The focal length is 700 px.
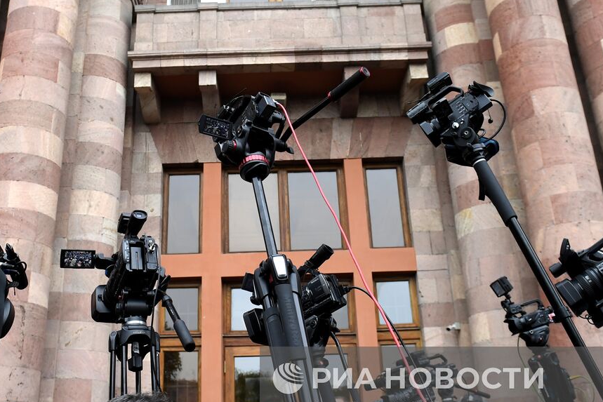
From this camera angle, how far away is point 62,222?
1263cm

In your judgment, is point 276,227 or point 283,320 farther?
point 276,227

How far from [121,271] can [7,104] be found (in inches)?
282

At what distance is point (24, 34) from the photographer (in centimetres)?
1260

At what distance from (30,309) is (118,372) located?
216 cm

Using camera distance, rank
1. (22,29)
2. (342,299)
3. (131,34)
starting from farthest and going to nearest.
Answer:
(131,34)
(22,29)
(342,299)

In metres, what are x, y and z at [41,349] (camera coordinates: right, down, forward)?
(-4.22, 2.42, 11.18)

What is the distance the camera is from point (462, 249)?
1347 centimetres

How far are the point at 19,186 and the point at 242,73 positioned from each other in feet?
17.5

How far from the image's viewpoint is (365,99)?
15.8 metres

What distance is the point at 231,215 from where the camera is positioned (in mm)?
15075

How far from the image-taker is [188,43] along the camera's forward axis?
48.0ft

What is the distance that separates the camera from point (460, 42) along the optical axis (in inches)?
570

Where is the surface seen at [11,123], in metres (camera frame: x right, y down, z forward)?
(-5.09, -1.37, 11.93)

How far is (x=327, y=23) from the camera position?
1493 centimetres

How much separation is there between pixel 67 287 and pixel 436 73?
851 centimetres

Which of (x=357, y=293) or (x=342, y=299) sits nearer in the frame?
(x=342, y=299)

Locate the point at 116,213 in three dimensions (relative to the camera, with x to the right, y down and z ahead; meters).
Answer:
(-3.59, 0.25, 13.37)

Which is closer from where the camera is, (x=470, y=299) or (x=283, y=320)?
(x=283, y=320)

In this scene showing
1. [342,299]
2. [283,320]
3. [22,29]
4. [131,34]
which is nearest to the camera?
[283,320]

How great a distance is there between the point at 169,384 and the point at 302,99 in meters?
6.72

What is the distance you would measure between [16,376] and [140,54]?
6.89 metres

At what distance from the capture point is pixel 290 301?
12.4ft
